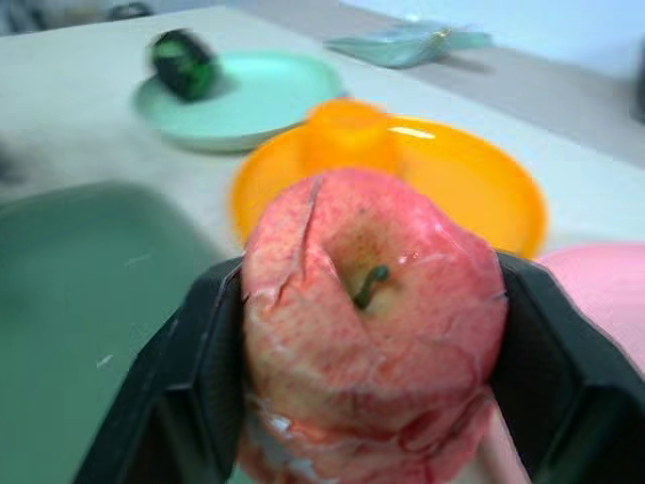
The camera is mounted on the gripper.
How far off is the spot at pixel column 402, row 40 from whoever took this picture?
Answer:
49.4 cm
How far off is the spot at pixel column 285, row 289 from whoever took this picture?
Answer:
6.9 cm
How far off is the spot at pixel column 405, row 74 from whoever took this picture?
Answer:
46.1 cm
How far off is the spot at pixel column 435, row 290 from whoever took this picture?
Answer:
7.0 cm
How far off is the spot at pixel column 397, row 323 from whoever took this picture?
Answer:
6.9 cm
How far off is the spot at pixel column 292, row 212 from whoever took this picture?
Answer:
7.9 cm
